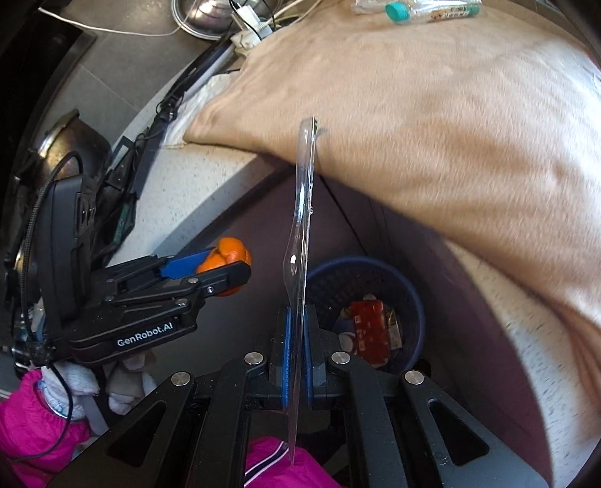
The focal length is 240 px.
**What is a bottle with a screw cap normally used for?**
Holding liquids

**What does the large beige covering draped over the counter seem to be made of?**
Soft fabric

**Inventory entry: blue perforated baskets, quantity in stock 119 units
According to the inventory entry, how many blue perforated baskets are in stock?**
The entry lists 119 units in stock.

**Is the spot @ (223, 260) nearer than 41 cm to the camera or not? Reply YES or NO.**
YES.

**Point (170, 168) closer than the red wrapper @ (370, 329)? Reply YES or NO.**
YES.

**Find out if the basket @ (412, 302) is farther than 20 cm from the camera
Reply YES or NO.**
YES.

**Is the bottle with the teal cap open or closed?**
Closed

